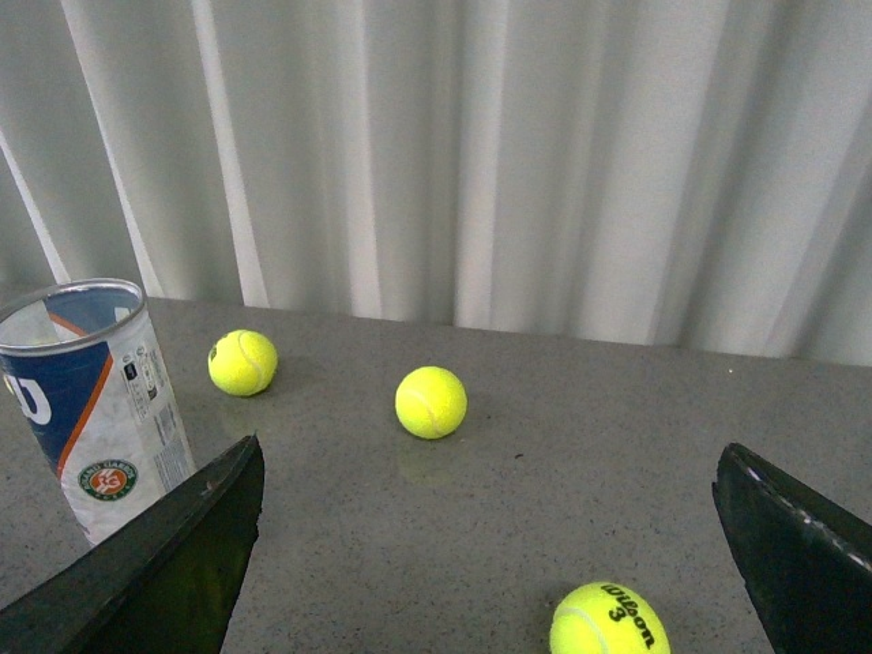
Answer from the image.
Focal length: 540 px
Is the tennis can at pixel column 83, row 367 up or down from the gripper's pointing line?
Go down.
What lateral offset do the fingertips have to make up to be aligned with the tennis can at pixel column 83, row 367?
18.8 cm left, approximately.
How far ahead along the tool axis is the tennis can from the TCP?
Approximately 15.2 cm.
